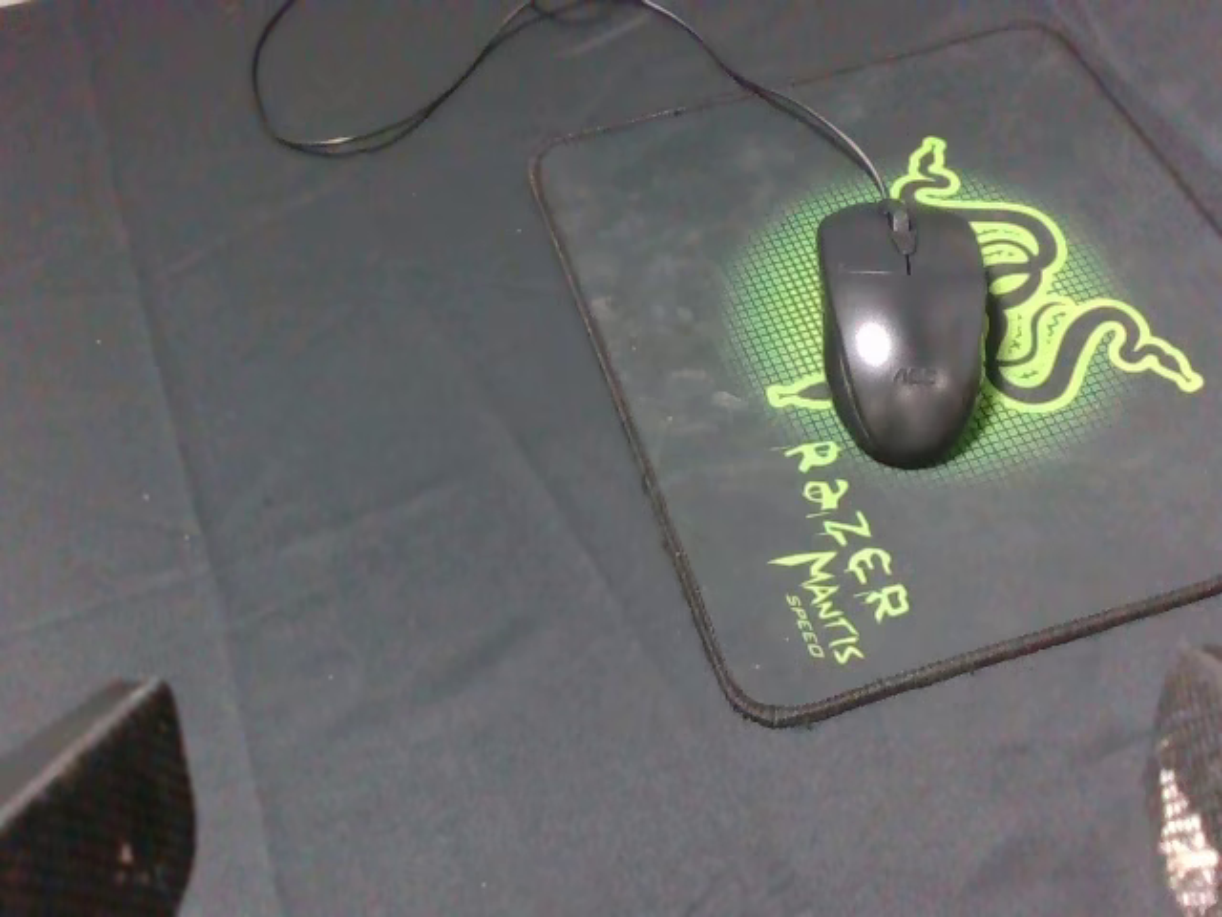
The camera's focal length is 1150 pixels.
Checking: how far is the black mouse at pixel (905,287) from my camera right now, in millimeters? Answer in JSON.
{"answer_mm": 401}
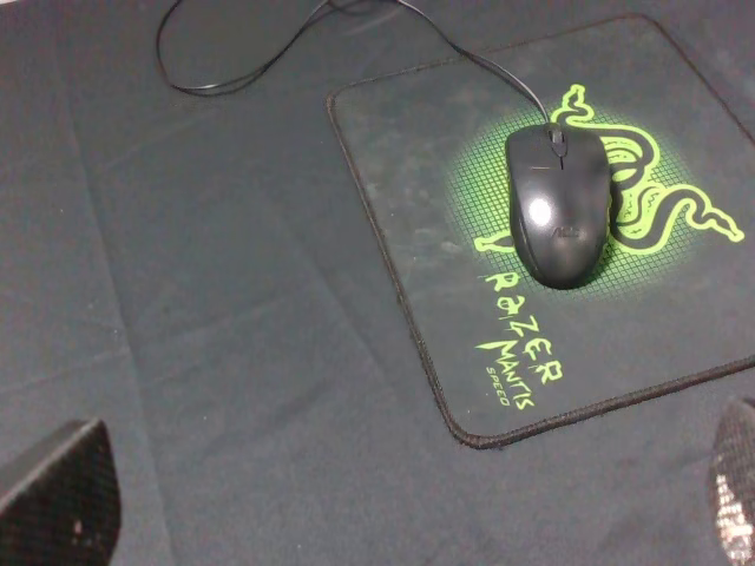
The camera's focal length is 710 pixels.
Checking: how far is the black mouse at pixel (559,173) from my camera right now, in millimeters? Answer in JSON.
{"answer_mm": 402}
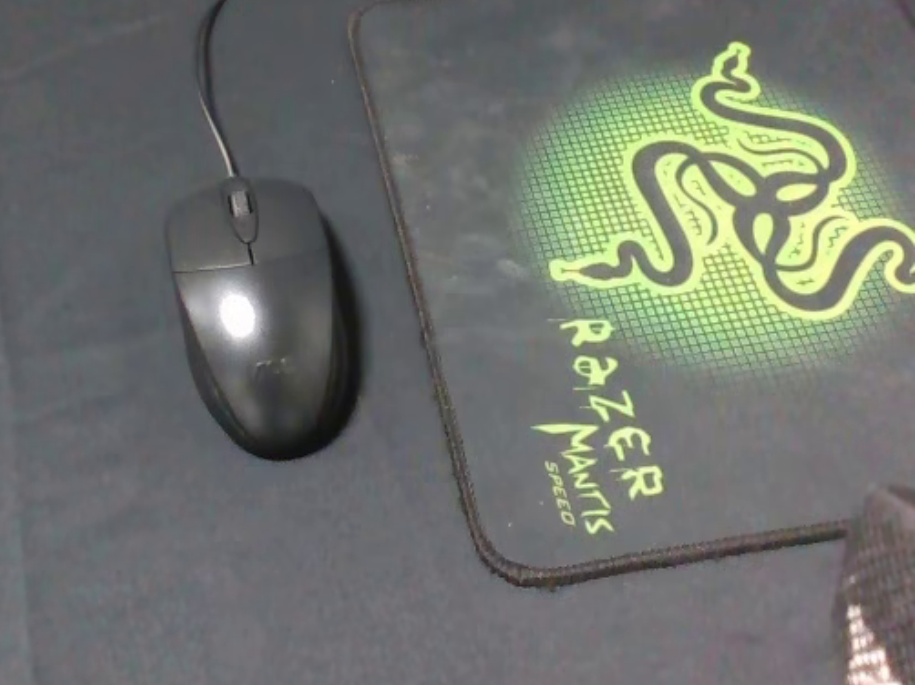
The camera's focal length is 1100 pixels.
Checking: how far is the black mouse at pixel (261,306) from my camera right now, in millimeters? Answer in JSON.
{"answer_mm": 377}
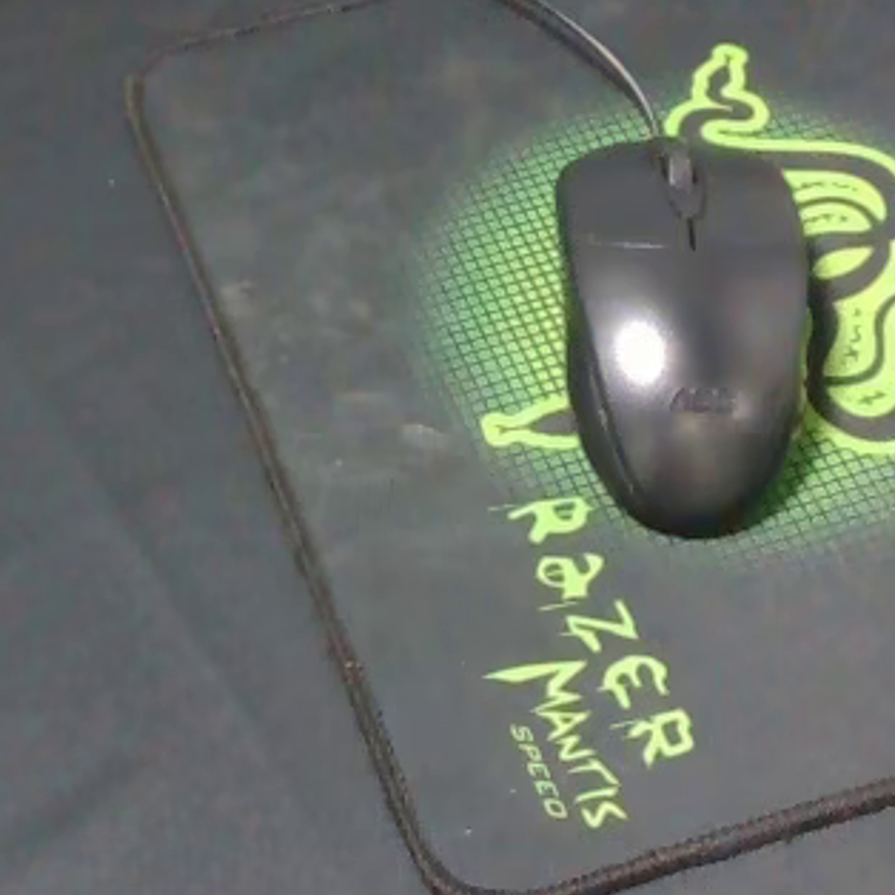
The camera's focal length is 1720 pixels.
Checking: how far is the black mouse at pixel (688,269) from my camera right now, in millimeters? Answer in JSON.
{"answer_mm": 401}
